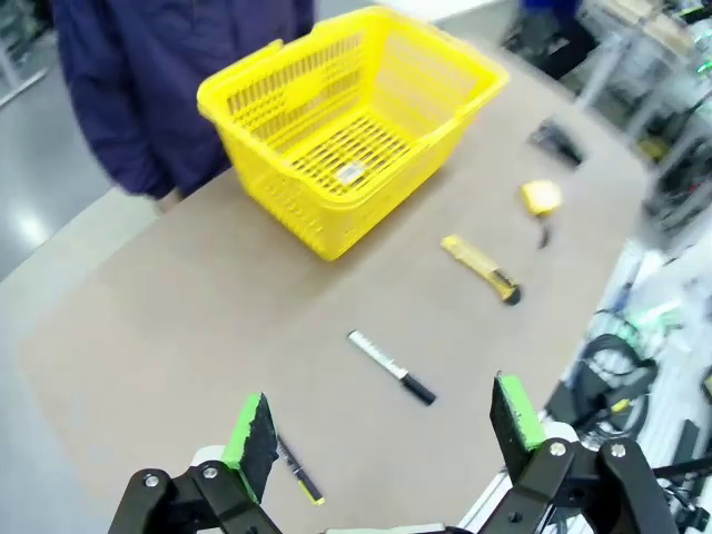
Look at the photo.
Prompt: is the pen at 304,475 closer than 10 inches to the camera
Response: No

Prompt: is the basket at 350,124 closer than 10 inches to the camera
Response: No

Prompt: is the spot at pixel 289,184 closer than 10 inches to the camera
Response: No

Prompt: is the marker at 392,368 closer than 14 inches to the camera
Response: No

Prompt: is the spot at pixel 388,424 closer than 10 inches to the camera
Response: No

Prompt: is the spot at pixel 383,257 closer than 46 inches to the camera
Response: Yes

